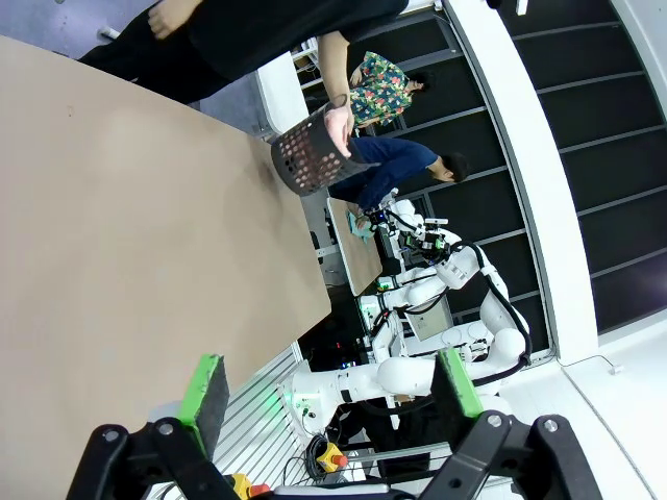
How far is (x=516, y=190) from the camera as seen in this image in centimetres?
446.2

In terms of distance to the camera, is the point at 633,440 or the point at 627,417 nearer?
the point at 633,440

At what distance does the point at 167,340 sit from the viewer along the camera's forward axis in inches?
20.96

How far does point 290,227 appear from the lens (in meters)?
1.155

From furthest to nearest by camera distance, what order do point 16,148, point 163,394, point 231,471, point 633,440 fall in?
point 633,440
point 231,471
point 163,394
point 16,148

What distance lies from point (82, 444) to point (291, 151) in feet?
2.828

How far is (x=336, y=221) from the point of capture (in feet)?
7.148

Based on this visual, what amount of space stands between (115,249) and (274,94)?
3.526 feet

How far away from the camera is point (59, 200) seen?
1.294ft

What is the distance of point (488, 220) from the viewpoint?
4663 millimetres

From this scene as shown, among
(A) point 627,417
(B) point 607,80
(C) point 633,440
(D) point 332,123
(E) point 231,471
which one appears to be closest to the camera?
(E) point 231,471

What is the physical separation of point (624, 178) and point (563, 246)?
130.6 cm

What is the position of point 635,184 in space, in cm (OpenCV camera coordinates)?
(396.5, -93.3, 375.3)

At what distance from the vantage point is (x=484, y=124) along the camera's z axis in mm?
4480

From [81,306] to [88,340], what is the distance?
42mm

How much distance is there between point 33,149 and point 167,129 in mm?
326

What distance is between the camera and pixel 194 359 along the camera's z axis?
577 millimetres

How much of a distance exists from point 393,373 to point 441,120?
434.7 centimetres

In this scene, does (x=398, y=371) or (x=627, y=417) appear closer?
(x=398, y=371)

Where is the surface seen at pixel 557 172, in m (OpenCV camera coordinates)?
(2.790, -1.040, 4.044)

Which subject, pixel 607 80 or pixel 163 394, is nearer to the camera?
pixel 163 394

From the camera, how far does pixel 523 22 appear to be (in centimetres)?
385.8

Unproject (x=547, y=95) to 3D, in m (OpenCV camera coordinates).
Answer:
(2.728, -2.035, 3.944)
